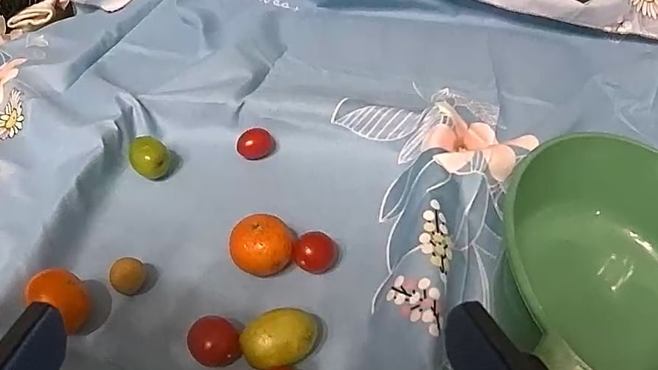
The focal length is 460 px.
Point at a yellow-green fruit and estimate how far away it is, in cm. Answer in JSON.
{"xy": [281, 335], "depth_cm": 23.8}
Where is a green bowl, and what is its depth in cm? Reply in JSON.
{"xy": [627, 279], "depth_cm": 24.8}
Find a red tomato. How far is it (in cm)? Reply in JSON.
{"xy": [211, 339], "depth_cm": 24.7}
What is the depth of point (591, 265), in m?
0.262
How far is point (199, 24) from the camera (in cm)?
54.1
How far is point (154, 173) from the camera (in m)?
0.373
